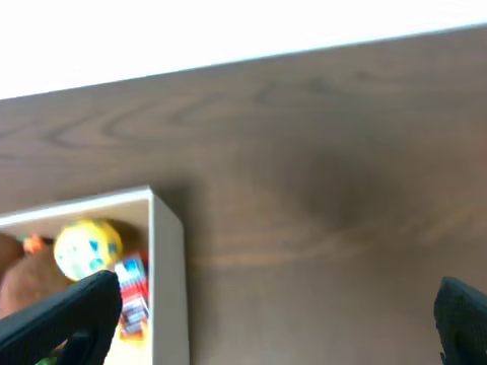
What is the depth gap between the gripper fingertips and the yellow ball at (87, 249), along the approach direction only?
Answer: about 19.5 cm
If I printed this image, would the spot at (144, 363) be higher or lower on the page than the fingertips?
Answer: lower
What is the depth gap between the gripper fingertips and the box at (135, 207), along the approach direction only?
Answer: about 23.4 cm
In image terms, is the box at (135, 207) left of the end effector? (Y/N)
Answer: Y
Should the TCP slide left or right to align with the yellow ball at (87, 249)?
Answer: left
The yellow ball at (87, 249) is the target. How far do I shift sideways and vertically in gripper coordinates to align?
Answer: left: 18.6 cm, down: 12.6 cm
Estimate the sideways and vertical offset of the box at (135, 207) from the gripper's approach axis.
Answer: left: 14.8 cm, down: 10.0 cm
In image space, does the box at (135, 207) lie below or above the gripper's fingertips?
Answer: above
